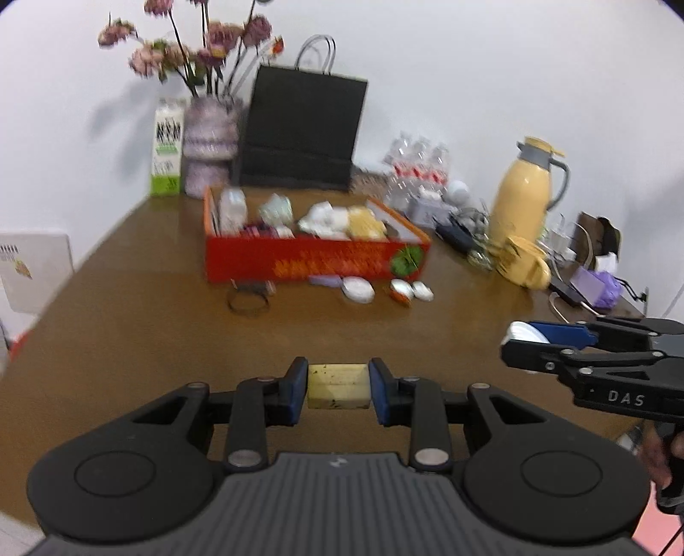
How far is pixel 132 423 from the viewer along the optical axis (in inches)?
2.46

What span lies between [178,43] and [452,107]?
73.0 centimetres

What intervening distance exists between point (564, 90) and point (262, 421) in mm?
1309

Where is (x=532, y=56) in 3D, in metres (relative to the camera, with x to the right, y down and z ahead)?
(0.631, -0.753, 0.695)

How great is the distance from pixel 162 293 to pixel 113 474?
0.350 metres

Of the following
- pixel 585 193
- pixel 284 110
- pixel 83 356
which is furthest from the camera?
pixel 585 193

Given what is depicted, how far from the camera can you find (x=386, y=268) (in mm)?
466

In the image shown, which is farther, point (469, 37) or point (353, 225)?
point (469, 37)

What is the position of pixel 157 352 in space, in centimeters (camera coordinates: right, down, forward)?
(-17.6, 6.4, 26.9)

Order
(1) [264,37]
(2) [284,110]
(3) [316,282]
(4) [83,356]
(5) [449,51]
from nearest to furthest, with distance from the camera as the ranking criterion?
(4) [83,356] → (3) [316,282] → (1) [264,37] → (2) [284,110] → (5) [449,51]

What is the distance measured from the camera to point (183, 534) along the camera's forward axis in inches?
1.37

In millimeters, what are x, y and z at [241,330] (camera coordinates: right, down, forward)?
(-103, 47, 324)

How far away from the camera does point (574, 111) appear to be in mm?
816

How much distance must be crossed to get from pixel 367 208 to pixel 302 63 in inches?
16.58

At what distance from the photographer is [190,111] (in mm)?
578

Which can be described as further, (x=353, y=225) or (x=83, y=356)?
(x=353, y=225)

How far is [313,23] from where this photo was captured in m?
0.593

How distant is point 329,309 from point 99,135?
0.810m

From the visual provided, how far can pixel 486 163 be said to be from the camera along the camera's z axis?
2.883ft

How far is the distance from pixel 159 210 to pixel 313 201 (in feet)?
1.050

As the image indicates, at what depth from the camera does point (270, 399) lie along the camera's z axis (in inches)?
3.76

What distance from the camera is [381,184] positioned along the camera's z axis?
30.02 inches

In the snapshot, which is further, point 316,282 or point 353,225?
point 353,225
